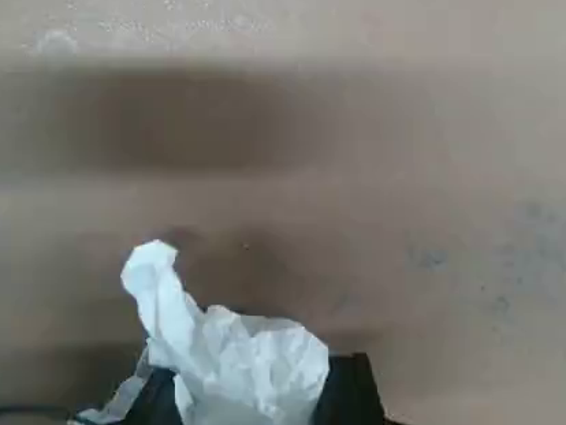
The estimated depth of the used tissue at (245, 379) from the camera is 12.9cm.
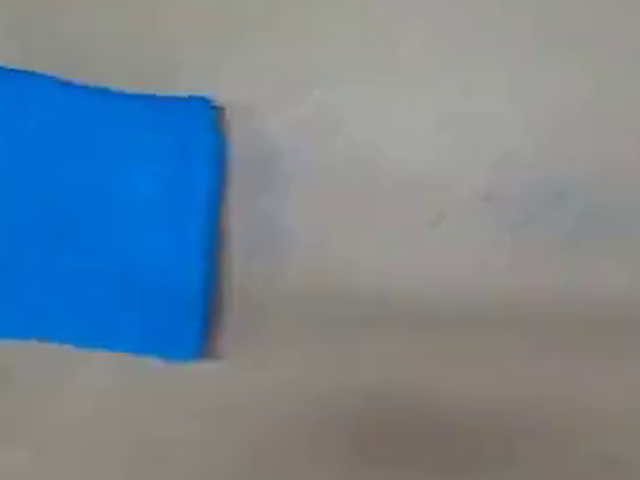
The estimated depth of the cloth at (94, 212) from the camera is 53.7cm.
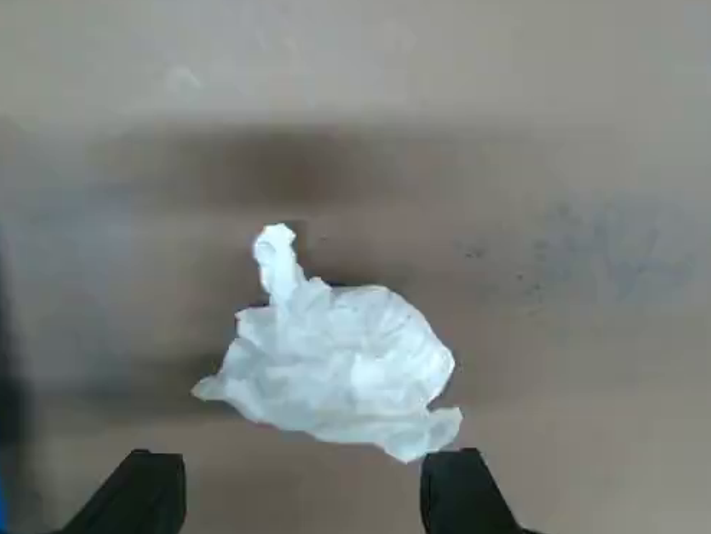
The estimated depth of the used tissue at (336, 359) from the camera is 20.8cm.
